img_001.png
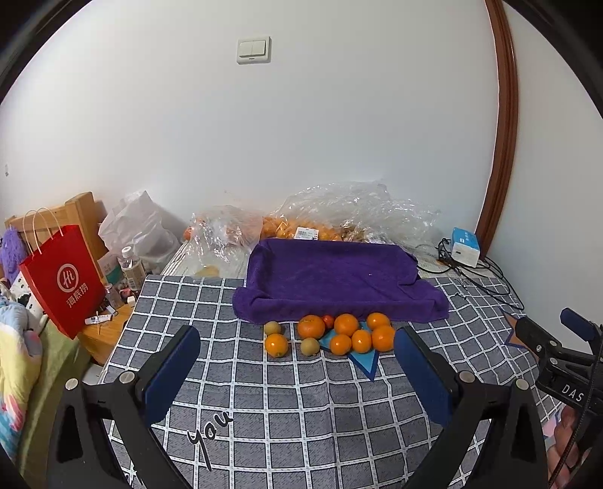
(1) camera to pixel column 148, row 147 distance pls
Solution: 21.4 inches
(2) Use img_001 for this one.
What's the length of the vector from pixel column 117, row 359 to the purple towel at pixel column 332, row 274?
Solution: 17.0 inches
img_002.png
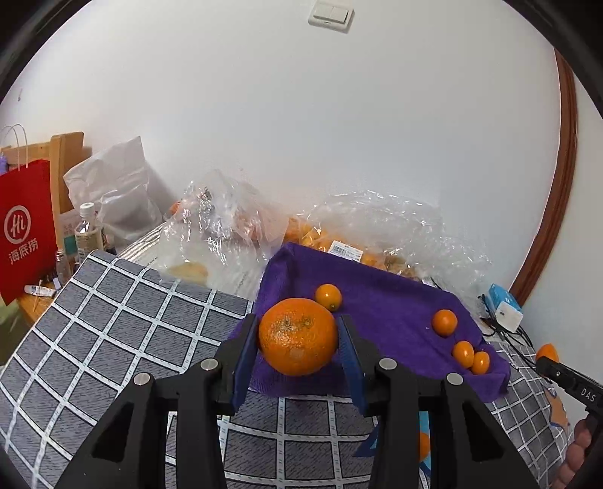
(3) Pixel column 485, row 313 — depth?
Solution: 16.2 inches
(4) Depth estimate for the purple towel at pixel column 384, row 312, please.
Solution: 12.2 inches
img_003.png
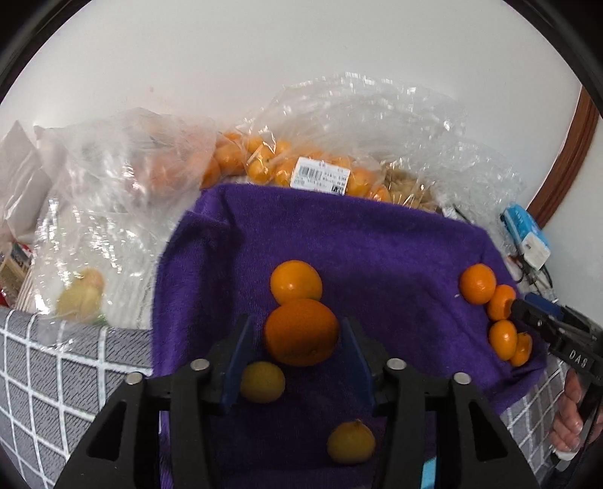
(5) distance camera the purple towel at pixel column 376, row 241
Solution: 8.4 inches
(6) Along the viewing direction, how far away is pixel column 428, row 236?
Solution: 8.8 inches
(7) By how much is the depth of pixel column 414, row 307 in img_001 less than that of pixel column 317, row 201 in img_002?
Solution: 4.2 inches
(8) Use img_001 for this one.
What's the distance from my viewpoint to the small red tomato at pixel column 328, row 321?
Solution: 13.9 inches
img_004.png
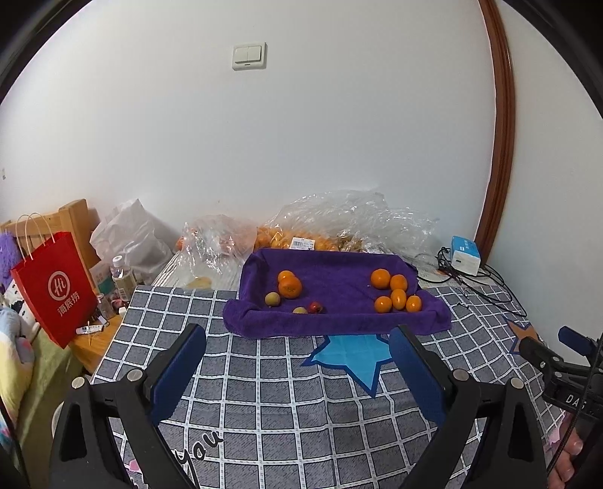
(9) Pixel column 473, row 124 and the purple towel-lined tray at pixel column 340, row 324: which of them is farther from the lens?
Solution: pixel column 473, row 124
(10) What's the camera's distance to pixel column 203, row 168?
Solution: 22.3 inches
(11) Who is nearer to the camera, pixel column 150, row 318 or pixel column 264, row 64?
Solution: pixel column 150, row 318
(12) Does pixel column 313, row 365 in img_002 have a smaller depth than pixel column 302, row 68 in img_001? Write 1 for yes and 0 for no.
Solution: 1
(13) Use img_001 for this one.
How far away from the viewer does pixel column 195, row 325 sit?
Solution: 13.6 inches
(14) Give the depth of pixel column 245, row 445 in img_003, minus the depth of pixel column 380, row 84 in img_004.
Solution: -14.1 inches
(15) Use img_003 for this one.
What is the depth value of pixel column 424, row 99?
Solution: 9.3 inches
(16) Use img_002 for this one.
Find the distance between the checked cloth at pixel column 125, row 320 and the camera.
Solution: 6.6 inches
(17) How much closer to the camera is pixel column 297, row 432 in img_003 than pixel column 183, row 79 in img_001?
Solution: 13.2 inches
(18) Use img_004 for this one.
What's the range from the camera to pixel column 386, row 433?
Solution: 8.0 inches
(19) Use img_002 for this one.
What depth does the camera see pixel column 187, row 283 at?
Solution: 9.3 inches
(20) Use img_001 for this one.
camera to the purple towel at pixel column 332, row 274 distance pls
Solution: 18.6 inches
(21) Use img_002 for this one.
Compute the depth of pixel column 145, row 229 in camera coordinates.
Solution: 16.7 inches
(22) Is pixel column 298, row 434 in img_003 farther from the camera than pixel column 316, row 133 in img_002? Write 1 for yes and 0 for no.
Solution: 0
